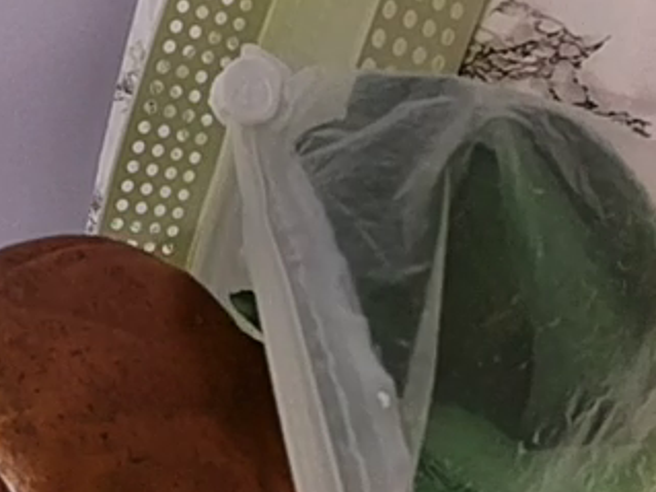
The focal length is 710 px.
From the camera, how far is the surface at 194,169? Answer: 0.525 m.
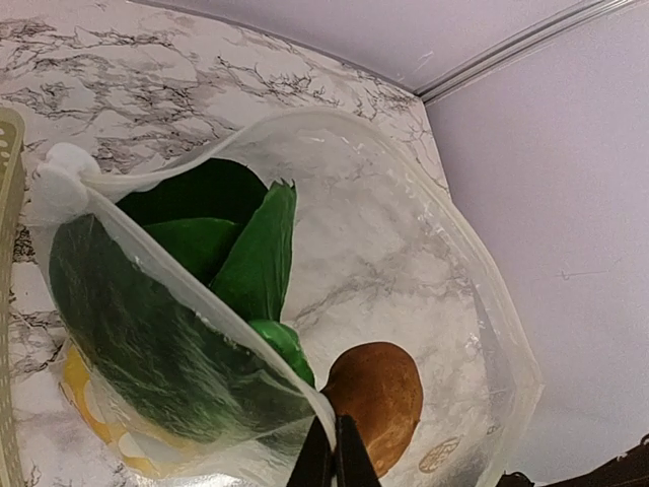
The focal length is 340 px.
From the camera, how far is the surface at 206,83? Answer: 0.346 m.
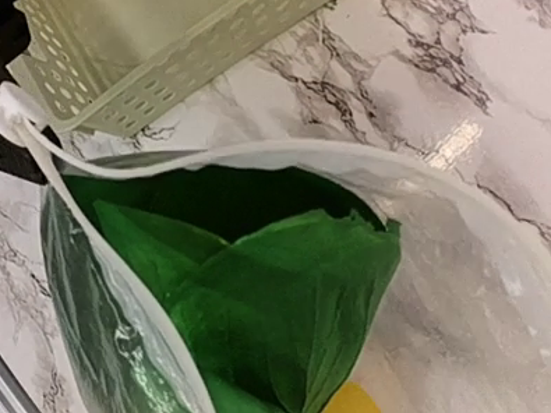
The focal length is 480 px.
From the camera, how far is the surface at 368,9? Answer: 0.301 m.
